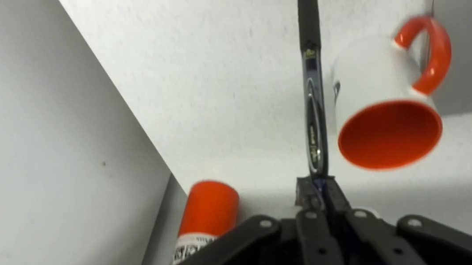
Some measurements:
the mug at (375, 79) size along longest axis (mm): 123
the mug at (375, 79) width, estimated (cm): 8.7
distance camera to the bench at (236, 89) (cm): 37.7
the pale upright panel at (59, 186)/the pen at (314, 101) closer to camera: pen
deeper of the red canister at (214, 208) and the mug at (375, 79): red canister
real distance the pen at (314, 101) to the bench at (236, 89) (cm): 22.6
